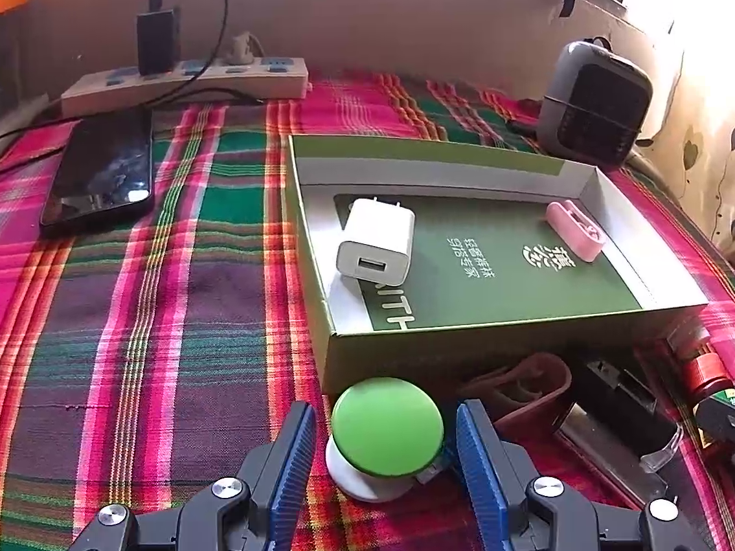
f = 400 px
<question>Suppose the robot is aiming for the phone located at (103, 173) but is positioned above the round green-topped white gadget located at (388, 429) by mistake. To fix this, should it move right or left?</question>
<answer>left</answer>
<question>Taking x as the pixel column, increasing rightward, which object would argmin over x return: the pink clip located at (576, 232) or the white USB charger located at (375, 248)?</question>
<answer>the white USB charger</answer>
<question>If the pink clip located at (576, 232) were pushed straight toward the round green-topped white gadget located at (388, 429), which way would it move from the camera's view, right or left?</question>
<answer>left</answer>
<question>Does moving the white USB charger located at (375, 248) leftward, as the camera sees it, eat into the gap between it and the phone located at (103, 173)?</question>
<answer>yes</answer>
<question>In a selfie-style mirrored version of this photo, is the shallow green box located at (514, 335) on the right side?</question>
<answer>no</answer>
<question>Were both items moved onto the same ray from the camera without changing their distances, which would be the occluded one, the round green-topped white gadget located at (388, 429) or the pink clip located at (576, 232)?</question>
<answer>the pink clip</answer>
